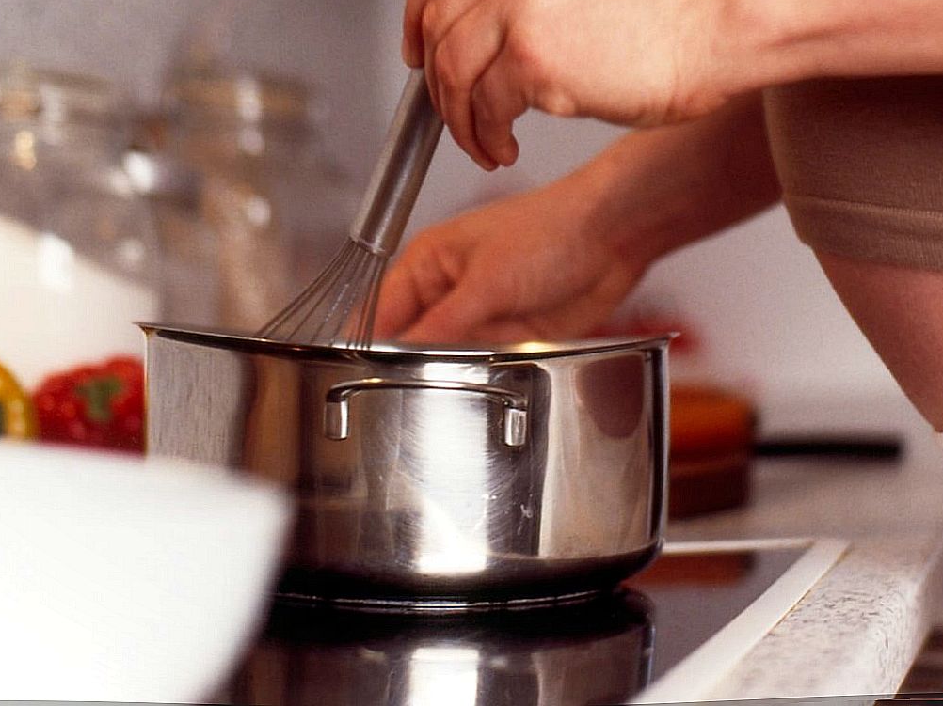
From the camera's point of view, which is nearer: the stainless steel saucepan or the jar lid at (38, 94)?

the stainless steel saucepan

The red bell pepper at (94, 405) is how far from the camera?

952 millimeters

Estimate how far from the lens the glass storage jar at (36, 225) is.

1014 millimeters

